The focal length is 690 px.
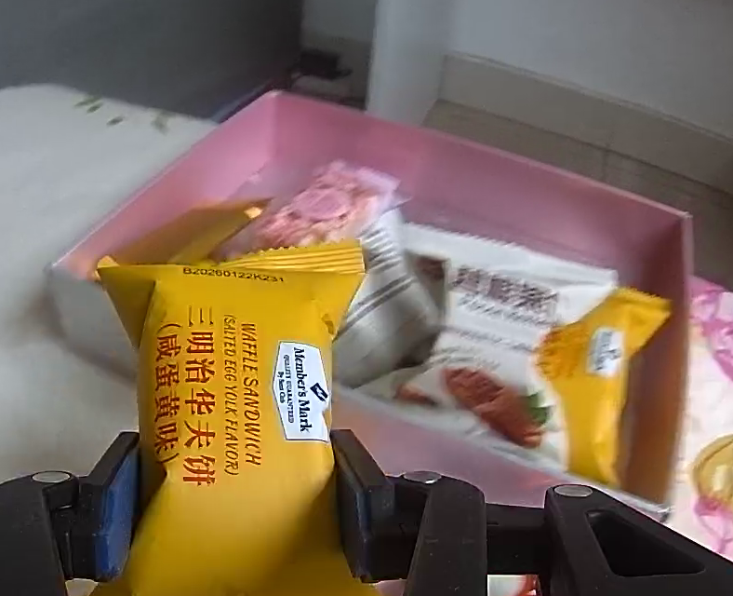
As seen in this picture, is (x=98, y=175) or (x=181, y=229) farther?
(x=98, y=175)

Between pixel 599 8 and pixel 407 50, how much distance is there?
1.275 feet

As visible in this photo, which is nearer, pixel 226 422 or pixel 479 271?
pixel 226 422

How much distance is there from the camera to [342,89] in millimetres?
1199

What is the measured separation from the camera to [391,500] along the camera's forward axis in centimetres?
10.3

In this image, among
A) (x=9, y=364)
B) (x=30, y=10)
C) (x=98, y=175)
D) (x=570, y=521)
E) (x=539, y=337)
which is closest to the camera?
(x=570, y=521)

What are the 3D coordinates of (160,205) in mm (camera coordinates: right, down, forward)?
(-99, -45, 324)

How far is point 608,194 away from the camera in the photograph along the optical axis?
1.167 ft

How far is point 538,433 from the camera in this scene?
0.225 m

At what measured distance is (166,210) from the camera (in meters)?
0.330

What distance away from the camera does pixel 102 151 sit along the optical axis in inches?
16.09

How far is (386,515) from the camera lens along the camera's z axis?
0.332 feet

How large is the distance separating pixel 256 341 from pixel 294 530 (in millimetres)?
38

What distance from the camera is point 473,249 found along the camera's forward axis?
241mm

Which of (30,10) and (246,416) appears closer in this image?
(246,416)

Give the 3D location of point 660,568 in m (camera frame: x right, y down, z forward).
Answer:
(0.038, 0.033, 0.077)

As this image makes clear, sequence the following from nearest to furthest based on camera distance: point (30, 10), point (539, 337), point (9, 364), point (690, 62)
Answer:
point (539, 337)
point (9, 364)
point (30, 10)
point (690, 62)

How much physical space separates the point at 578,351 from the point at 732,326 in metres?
0.157

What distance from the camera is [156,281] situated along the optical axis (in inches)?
5.41

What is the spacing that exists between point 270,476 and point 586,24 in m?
1.164

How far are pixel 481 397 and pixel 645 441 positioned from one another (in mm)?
88

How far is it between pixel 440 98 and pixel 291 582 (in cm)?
122.6

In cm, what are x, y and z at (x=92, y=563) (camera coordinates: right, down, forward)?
(-3.8, 3.9, 9.0)
